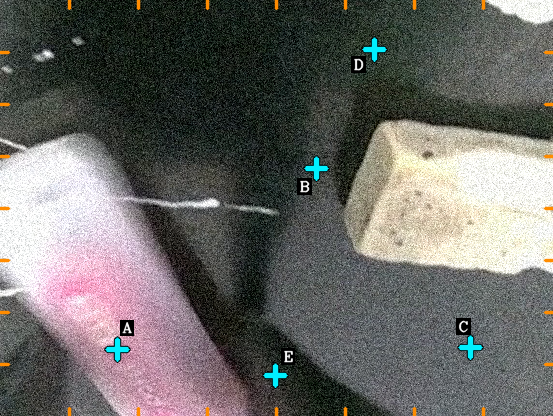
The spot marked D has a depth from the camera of 11.4 centimetres.
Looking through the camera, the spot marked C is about 16.2 centimetres away.
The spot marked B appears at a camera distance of 12.7 centimetres.
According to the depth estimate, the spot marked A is 12.6 centimetres from the camera.
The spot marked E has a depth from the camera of 10.8 centimetres.
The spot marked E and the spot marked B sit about 3.6 centimetres from each other.
